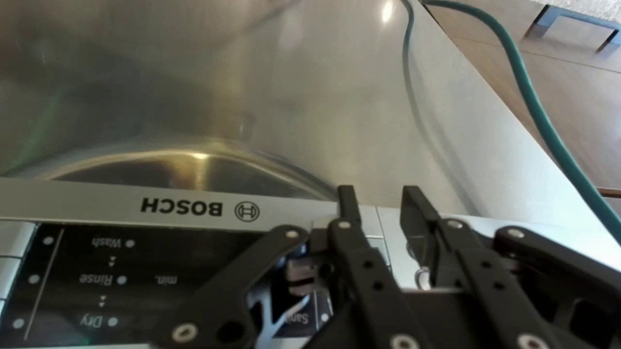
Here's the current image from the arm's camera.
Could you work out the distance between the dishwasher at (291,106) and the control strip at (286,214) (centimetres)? 12.3 centimetres.
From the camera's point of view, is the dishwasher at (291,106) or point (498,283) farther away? The dishwasher at (291,106).
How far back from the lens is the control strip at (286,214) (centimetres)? 17.4 centimetres.
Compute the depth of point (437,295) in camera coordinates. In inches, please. 3.7 inches.
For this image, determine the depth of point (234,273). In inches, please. 3.9 inches.
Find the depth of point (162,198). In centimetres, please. 16.0 centimetres.
